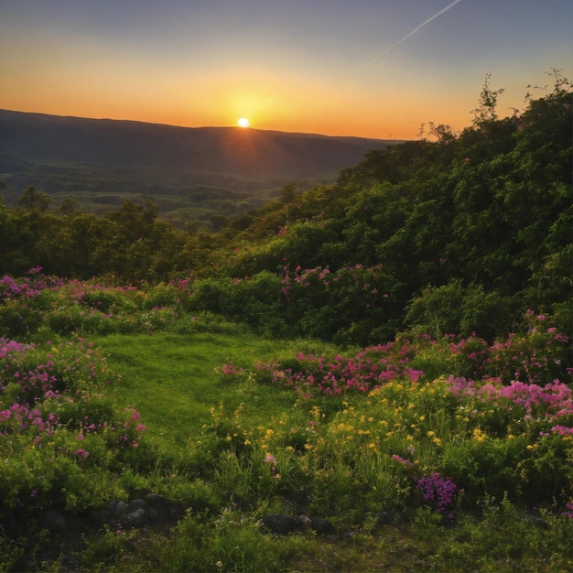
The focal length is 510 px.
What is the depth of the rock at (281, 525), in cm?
540.2
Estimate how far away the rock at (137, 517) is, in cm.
525.0
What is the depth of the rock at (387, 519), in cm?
556.6
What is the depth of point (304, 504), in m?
5.855
